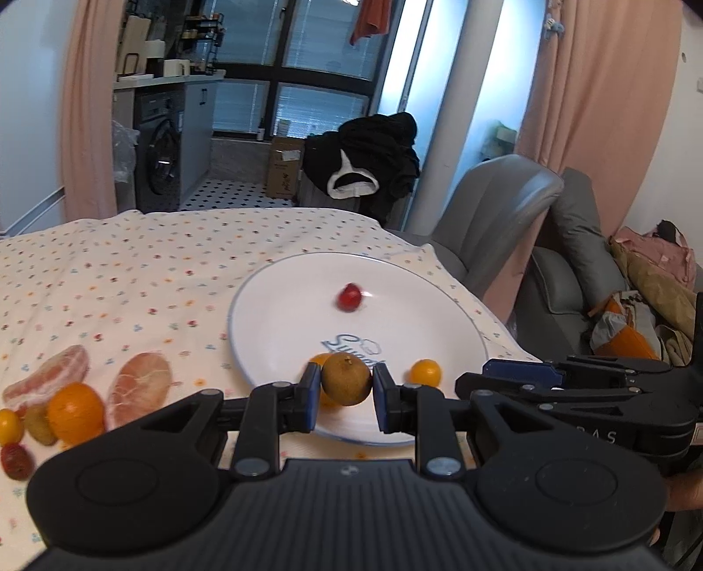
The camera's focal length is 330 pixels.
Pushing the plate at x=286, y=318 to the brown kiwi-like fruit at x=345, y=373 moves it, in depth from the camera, closer
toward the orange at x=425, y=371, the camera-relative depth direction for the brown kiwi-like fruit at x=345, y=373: farther
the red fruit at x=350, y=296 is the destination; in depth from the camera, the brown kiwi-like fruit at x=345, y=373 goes farther
